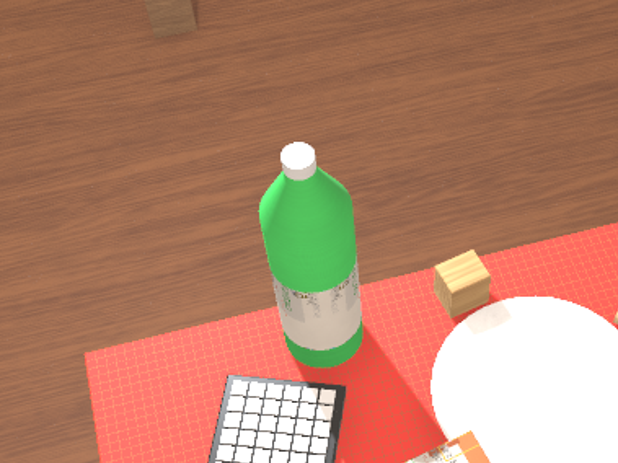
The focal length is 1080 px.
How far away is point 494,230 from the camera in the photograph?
90.96 inches

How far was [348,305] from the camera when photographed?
43.24 inches

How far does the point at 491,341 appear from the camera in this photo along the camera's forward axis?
1169 mm

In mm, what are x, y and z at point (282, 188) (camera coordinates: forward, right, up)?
(973, -23, 38)

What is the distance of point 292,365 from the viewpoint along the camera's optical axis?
118.3 centimetres

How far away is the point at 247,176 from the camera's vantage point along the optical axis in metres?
2.451

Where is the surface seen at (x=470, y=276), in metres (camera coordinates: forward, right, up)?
(1.166, 0.176, -0.049)

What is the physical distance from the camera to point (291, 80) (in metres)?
2.610

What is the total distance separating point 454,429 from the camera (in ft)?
3.623

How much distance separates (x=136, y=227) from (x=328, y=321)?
1356mm

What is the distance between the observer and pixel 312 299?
106.1 centimetres
